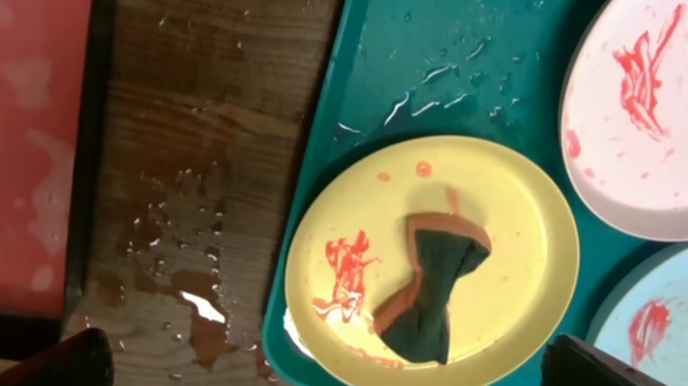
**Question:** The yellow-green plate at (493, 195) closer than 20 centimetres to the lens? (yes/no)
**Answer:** No.

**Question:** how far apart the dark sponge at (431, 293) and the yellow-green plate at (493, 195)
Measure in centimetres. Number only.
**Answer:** 7.4

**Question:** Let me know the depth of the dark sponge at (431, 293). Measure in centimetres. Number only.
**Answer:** 27.3

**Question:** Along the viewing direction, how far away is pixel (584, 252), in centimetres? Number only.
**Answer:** 30.9

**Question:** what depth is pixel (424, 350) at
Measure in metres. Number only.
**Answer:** 0.281

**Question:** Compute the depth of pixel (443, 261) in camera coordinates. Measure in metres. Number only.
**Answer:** 0.264

